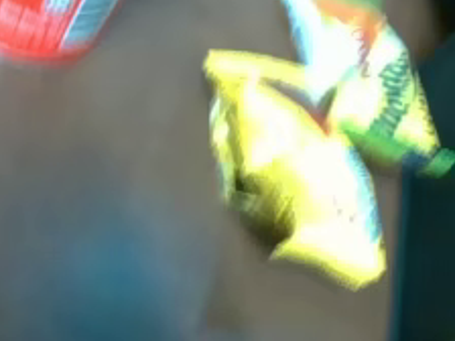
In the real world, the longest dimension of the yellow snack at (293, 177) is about 4.5 inches.
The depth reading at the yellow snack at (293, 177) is 9.6 inches.
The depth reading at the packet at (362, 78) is 11.5 inches.
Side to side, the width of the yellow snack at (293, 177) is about 1.9 inches.
